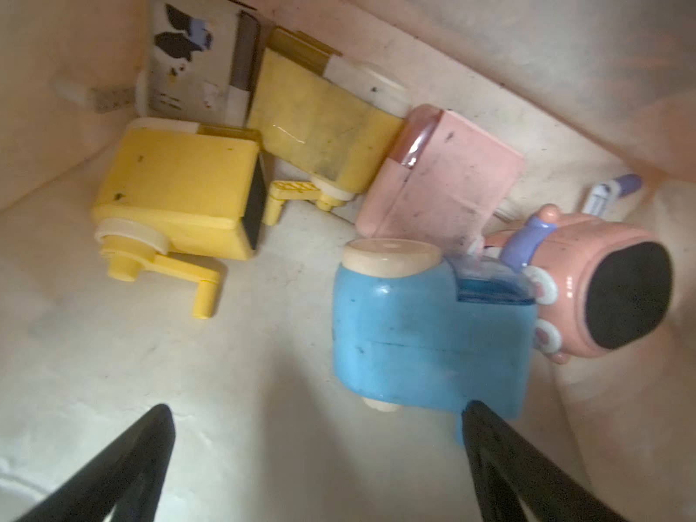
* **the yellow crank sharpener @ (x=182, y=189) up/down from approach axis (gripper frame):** Up: 49 millimeters
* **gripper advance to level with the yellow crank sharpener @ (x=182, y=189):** 88 millimeters
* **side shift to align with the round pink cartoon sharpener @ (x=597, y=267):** Right: 125 millimeters
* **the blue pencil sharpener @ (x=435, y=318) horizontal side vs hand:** Right
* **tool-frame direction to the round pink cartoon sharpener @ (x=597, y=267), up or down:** Up
